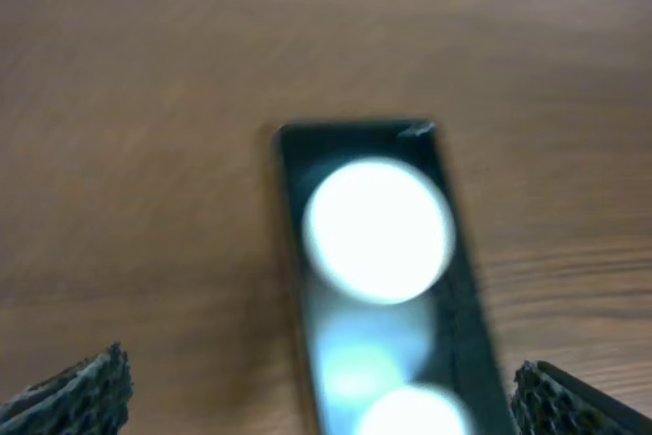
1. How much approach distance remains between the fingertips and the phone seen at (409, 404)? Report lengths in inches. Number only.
1.2
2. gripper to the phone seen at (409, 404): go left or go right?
right
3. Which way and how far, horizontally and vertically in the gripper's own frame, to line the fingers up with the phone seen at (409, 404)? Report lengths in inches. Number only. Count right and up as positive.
1.1, -1.7
